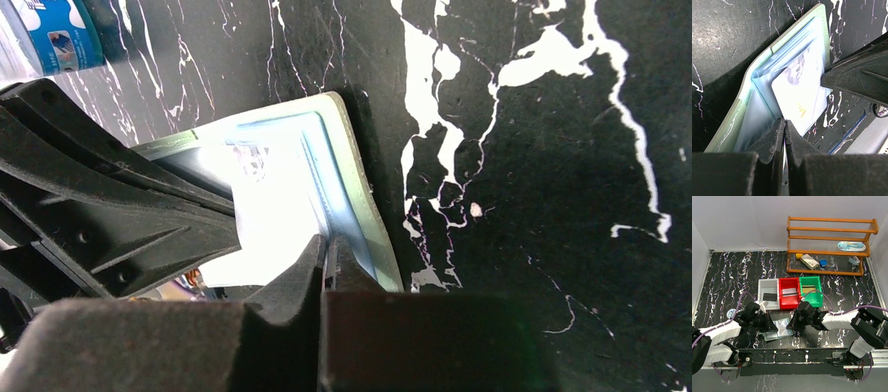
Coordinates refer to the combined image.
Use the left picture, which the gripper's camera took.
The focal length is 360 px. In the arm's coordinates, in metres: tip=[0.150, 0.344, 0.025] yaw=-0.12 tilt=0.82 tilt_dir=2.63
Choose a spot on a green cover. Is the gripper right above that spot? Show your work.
Green cover: at (359, 179)
Spot straight below the gripper: (348, 228)
Error right in the image ≈ 0.010 m
Error up in the image ≈ 0.031 m
Image right, in the arm's axes = (cos(yaw), sin(yaw)) = (cos(-0.12), sin(-0.12)) = (0.993, -0.120)
Image up, in the arm's axes = (-sin(yaw), cos(yaw)) = (0.120, 0.993)
Move = error right · image right + error up · image up = 0.010 · (0.993, -0.120) + 0.031 · (0.120, 0.993) = (0.014, 0.030) m
Target = tip + move = (0.150, 0.344) + (0.014, 0.030) = (0.164, 0.374) m
Distance to move = √(0.014² + 0.030²) = 0.033 m
Lined up (within 0.02 m)? 0.033 ≥ 0.02, so no
